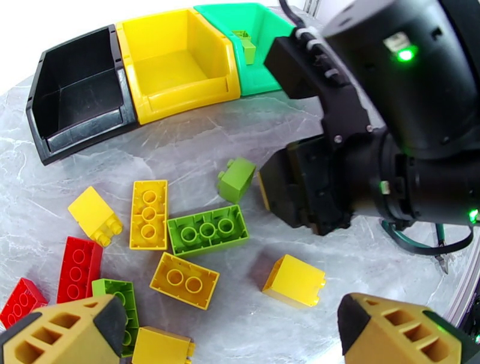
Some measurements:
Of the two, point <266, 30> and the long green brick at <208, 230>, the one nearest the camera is the long green brick at <208, 230>.
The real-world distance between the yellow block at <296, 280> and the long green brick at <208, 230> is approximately nine centimetres.
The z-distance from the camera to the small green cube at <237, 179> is twenty-two centimetres.
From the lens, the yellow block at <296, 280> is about eighteen centimetres away.
